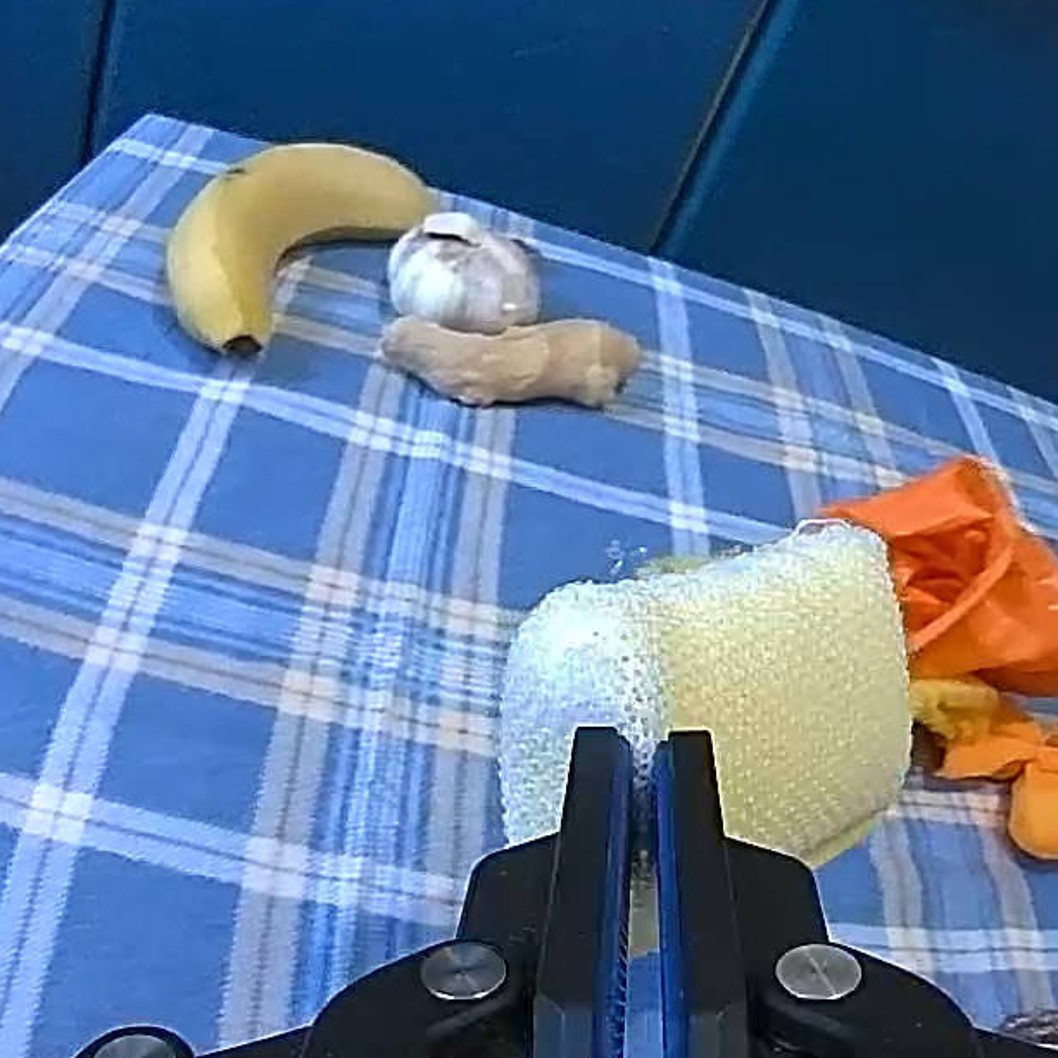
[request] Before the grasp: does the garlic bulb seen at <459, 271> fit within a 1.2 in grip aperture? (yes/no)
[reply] No.
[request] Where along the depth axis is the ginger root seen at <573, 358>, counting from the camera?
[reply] 36.0 cm.
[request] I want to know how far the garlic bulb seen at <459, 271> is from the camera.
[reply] 35.8 cm.
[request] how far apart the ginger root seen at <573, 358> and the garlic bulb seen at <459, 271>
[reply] 5.0 cm.
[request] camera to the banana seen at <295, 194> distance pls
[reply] 36.0 cm.
